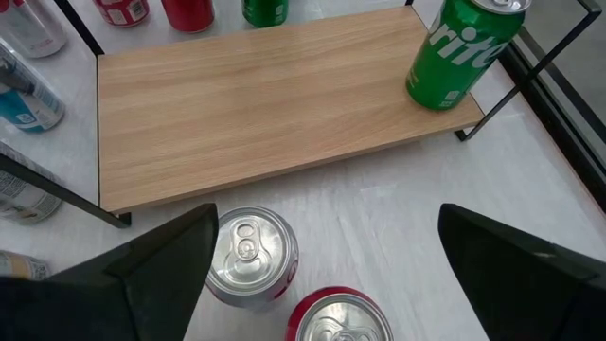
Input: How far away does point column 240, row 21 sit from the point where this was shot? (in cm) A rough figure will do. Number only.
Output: 45
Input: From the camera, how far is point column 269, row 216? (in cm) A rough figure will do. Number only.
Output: 20
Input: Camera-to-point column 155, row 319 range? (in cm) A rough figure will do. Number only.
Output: 7
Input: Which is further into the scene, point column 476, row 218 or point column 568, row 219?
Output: point column 568, row 219
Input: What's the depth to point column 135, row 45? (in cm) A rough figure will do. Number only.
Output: 42
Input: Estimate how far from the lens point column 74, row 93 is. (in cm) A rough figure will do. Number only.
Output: 38
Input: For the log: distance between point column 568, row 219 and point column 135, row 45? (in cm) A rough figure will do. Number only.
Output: 57
